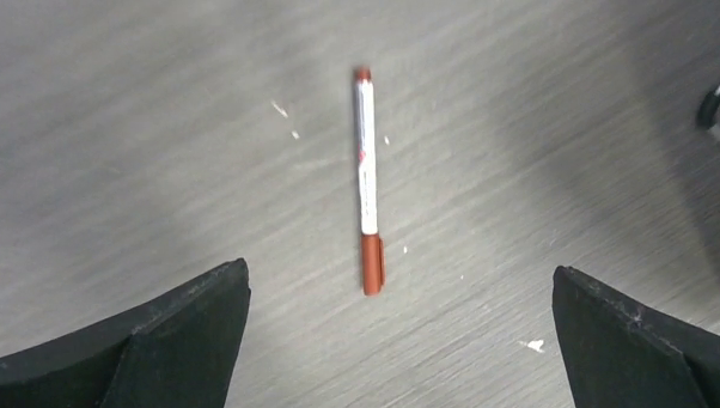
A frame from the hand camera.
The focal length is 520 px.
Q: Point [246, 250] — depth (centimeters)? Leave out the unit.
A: 33.2
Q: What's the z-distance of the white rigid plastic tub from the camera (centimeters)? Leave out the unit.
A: not in view
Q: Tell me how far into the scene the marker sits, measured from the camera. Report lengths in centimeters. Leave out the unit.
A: 33.0
